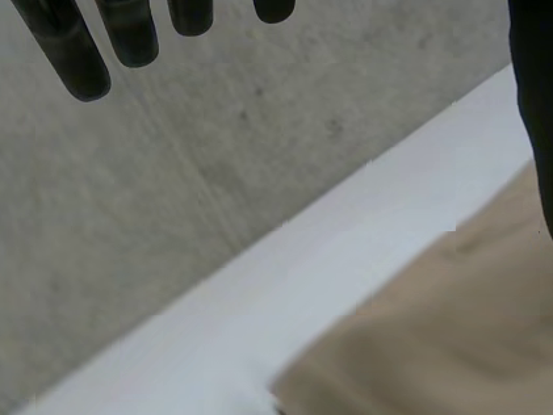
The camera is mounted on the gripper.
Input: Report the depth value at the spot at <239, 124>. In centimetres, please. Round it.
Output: 68 cm
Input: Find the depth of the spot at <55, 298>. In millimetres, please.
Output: 604 mm
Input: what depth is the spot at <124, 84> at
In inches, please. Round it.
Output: 25 in
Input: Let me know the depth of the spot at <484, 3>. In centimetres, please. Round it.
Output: 83 cm
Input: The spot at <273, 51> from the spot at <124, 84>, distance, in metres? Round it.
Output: 0.20 m
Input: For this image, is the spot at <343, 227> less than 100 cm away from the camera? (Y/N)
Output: Y
